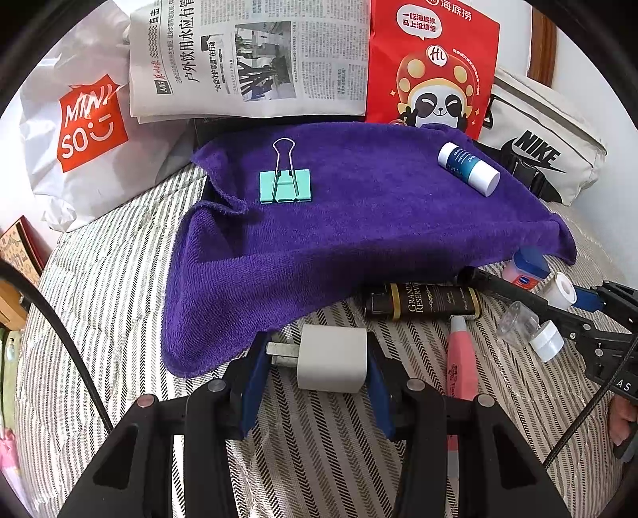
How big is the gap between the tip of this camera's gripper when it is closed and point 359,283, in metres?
0.040

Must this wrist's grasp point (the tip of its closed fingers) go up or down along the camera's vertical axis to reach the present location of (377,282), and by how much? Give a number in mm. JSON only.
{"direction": "up", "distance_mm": 31}

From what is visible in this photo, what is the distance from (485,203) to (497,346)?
171mm

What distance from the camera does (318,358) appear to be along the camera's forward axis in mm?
95

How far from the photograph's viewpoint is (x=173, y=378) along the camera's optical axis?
0.351 ft

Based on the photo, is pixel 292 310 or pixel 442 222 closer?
pixel 292 310

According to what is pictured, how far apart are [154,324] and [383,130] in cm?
30.8

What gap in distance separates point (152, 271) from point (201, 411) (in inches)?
5.17

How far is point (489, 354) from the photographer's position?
11.5 cm

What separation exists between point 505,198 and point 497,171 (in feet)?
0.124

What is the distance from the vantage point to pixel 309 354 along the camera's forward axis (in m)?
0.096

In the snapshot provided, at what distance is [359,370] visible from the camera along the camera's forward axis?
0.091 meters

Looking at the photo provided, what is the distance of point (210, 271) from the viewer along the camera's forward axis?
0.104 metres

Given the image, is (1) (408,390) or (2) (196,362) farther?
(2) (196,362)

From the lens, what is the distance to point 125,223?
0.622 ft

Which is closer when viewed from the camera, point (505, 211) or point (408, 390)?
point (408, 390)

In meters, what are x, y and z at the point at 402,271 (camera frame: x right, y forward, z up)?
(0.049, 0.131, 0.003)

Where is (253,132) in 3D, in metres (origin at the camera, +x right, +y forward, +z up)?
(-0.066, 0.225, 0.156)

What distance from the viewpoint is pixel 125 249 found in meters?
0.166

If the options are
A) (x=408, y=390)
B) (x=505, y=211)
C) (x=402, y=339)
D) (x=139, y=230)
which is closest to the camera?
(x=408, y=390)

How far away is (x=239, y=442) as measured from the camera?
0.296 feet

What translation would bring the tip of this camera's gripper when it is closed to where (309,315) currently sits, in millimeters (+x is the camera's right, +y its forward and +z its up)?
(-3, 3, 13)

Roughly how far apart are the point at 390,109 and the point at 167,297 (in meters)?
0.319

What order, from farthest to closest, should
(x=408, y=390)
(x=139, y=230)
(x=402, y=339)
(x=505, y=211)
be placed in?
1. (x=505, y=211)
2. (x=139, y=230)
3. (x=402, y=339)
4. (x=408, y=390)

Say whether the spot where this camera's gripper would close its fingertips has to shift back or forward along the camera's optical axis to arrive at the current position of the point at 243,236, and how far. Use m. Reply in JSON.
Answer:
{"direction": "forward", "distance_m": 0.032}

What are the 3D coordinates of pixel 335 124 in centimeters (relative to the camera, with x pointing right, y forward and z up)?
(2.4, 24.2, 17.5)
